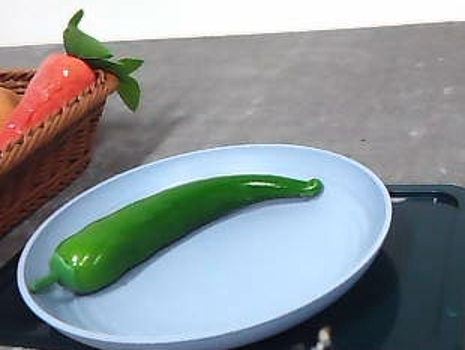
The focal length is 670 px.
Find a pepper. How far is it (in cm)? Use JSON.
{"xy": [125, 238], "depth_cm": 36.2}
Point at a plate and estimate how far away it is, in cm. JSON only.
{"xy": [255, 272], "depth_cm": 36.0}
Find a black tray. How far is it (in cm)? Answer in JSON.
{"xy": [401, 325], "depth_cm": 31.5}
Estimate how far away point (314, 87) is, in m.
0.595
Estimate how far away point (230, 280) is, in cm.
35.8
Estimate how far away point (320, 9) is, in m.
0.723
